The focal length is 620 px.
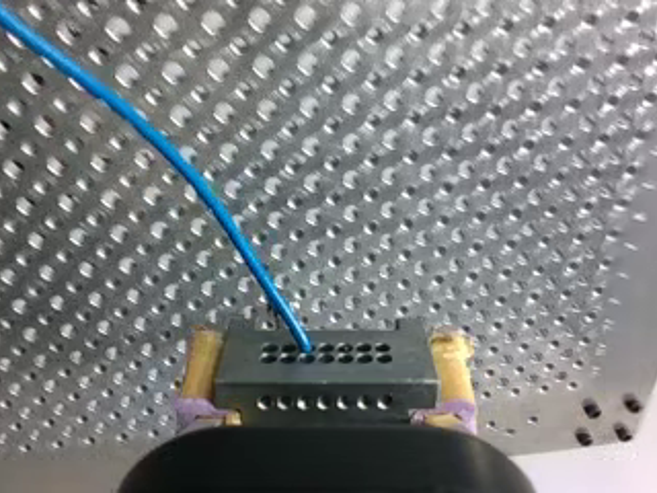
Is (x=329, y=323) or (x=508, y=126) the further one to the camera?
(x=329, y=323)

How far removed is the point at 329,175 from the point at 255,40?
7.4cm

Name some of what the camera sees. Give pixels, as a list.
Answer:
- connector (325, 376)

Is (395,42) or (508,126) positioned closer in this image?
(395,42)

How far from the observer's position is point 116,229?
12.41 inches

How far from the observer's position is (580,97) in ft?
0.995

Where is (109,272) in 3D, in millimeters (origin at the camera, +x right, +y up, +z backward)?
(-116, -14, -326)

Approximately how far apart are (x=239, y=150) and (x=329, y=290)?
0.322ft

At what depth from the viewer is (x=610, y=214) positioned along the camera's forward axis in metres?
0.342

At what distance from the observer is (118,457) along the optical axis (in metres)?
0.400

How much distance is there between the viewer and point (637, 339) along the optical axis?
396 mm

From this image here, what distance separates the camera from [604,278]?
367mm

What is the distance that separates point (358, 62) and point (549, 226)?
14.4cm

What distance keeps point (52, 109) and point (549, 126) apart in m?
0.236

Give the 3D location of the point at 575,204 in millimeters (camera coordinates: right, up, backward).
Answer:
(133, 23, -336)

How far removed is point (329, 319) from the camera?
0.362m

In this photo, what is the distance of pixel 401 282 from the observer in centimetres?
35.5
